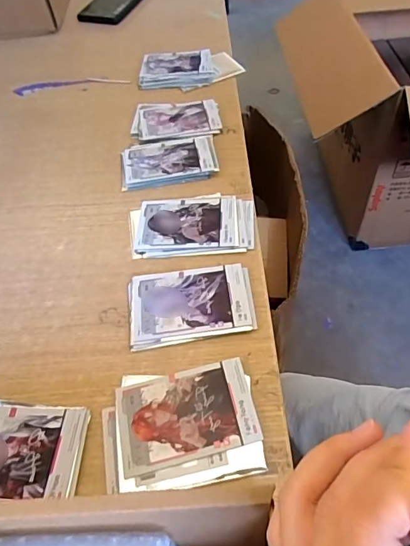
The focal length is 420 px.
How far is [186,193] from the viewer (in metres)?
0.46

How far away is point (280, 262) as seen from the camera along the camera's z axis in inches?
30.71

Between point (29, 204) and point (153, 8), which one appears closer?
point (29, 204)

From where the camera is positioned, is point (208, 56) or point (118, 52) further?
point (118, 52)

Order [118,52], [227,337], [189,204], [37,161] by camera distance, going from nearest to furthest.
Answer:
[227,337] → [189,204] → [37,161] → [118,52]

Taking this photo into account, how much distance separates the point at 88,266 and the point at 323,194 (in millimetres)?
1269

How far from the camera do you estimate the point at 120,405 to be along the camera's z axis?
32.7cm

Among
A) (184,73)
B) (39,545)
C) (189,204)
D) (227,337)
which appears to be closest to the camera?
(39,545)

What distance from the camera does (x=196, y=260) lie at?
0.41 meters

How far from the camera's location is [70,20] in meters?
0.74

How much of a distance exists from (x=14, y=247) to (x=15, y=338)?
0.11 meters

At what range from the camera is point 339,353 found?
1122 millimetres

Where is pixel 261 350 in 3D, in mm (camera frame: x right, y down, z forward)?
(47, 63, 347)

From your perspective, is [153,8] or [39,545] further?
[153,8]

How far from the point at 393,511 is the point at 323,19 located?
129.6 cm

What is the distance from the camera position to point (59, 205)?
0.47m

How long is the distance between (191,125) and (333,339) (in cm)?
80.1

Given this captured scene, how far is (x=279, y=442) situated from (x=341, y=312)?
94.3cm

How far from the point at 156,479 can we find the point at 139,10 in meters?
0.78

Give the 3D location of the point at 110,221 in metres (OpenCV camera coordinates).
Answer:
(-0.100, -0.055, 0.449)

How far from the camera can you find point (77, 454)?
30.8cm

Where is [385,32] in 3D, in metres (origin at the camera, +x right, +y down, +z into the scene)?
(0.592, -0.787, 1.327)

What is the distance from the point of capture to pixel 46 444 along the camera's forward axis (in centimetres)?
31.2
